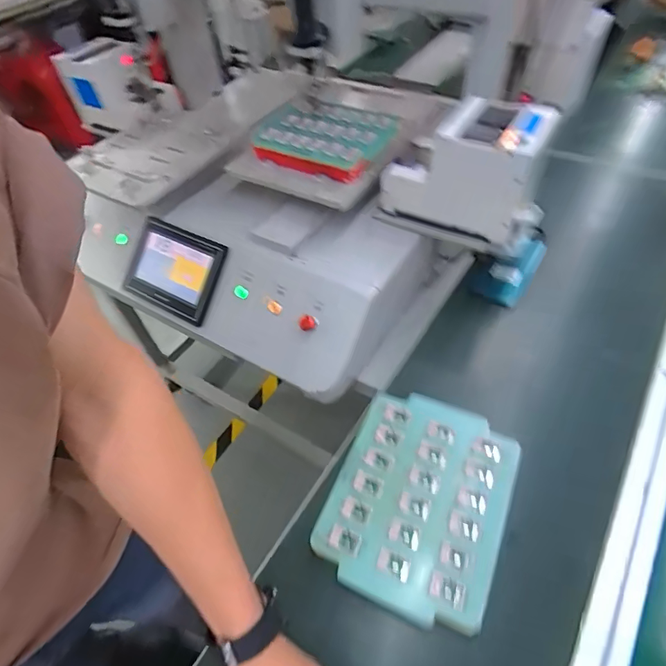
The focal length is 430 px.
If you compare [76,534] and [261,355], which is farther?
[261,355]

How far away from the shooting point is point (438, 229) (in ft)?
2.180

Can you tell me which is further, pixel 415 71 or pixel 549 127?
pixel 415 71

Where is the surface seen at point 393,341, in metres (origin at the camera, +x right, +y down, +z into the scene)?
(0.103, 0.015, 0.742)

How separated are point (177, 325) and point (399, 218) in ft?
1.357

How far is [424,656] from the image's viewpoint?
0.673 m

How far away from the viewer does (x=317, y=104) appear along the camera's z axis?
0.754 m

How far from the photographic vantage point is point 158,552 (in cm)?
32.8

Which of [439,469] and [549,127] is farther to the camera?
[549,127]

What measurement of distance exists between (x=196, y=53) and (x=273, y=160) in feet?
2.031

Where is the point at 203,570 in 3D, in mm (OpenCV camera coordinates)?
(-96, 177, 324)

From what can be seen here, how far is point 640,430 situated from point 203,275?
0.670 metres

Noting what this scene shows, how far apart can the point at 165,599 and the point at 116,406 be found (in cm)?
38.7

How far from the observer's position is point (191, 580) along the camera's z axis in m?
0.328

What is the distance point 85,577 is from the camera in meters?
0.398

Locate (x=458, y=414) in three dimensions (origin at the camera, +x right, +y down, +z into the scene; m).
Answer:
(0.154, 0.100, 0.534)

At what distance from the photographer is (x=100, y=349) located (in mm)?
284

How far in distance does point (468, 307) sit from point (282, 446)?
72.2 centimetres

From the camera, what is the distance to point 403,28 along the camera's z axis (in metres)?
1.236

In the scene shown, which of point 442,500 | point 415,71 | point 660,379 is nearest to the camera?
point 442,500

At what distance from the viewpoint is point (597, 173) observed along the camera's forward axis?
858 mm

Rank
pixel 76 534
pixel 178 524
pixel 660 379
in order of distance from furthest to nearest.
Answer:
pixel 660 379 → pixel 76 534 → pixel 178 524

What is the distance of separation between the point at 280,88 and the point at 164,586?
1.324 metres
